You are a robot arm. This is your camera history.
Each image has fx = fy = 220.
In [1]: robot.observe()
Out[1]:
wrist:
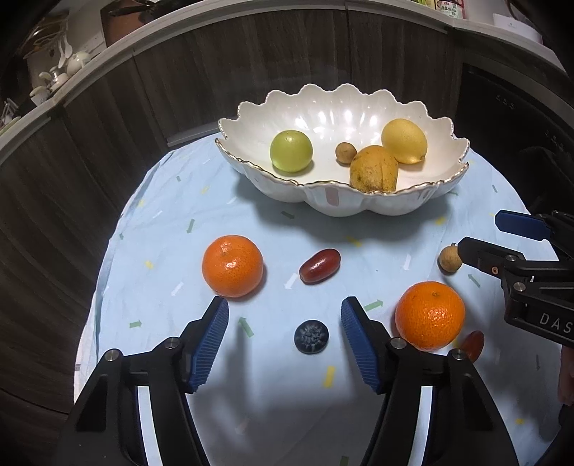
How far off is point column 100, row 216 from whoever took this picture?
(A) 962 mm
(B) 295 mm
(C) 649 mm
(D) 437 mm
(C) 649 mm
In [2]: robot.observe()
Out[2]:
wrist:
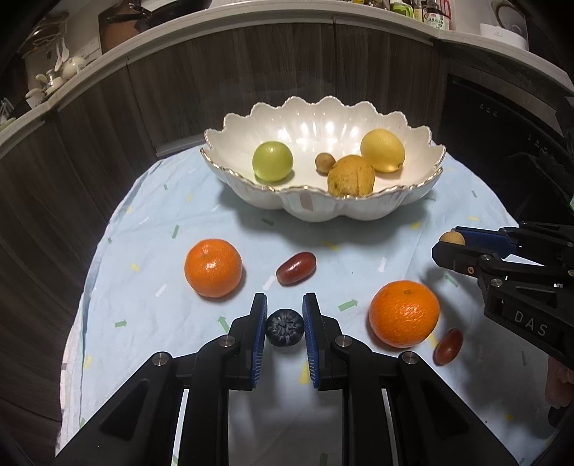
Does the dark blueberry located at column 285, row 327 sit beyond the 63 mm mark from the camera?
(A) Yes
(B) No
(A) Yes
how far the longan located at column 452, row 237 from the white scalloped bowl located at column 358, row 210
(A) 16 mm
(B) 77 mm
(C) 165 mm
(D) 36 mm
(B) 77 mm
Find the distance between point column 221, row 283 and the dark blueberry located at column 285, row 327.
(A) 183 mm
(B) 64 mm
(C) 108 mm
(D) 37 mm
(B) 64 mm
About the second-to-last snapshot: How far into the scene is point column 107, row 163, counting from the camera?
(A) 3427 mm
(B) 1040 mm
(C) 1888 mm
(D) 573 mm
(D) 573 mm
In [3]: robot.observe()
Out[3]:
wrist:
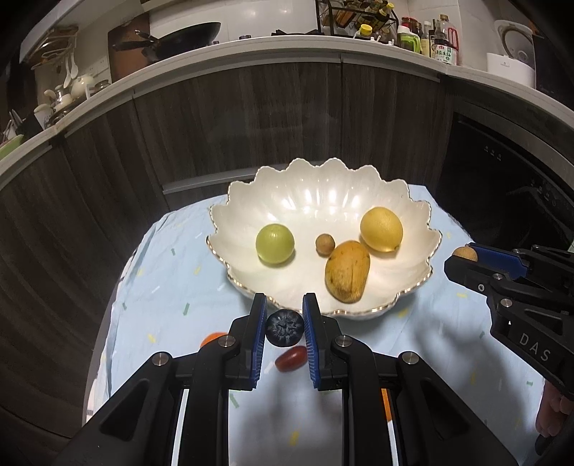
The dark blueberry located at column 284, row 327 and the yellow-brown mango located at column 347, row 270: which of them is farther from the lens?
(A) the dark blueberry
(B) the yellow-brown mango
(B) the yellow-brown mango
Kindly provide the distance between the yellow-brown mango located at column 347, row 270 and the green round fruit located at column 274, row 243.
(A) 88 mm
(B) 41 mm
(A) 88 mm
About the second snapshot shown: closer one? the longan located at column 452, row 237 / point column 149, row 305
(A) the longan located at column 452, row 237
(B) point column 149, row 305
(A) the longan located at column 452, row 237
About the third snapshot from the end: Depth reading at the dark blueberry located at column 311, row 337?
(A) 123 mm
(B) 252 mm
(A) 123 mm
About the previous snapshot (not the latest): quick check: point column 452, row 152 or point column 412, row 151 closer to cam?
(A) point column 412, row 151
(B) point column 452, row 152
(A) point column 412, row 151
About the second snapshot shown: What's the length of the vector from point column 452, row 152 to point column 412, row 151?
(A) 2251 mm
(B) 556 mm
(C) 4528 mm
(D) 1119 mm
(B) 556 mm
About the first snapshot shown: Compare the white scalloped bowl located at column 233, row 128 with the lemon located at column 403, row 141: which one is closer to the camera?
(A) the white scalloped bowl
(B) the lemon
(B) the lemon
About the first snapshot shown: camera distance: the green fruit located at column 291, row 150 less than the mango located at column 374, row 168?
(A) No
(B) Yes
(A) No
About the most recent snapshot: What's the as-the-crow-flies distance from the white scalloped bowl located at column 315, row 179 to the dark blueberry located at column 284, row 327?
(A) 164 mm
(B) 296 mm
(B) 296 mm
